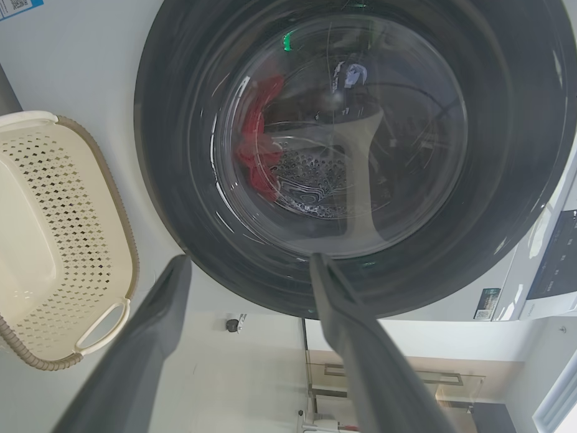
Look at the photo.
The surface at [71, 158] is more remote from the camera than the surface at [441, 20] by 5.6 centimeters.
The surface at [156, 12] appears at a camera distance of 34.1 centimeters.
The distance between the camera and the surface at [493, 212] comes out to 39.6 centimeters.
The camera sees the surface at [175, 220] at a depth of 42.8 centimeters.
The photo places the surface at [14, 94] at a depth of 37.8 centimeters.
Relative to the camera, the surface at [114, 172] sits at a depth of 44.2 centimeters.
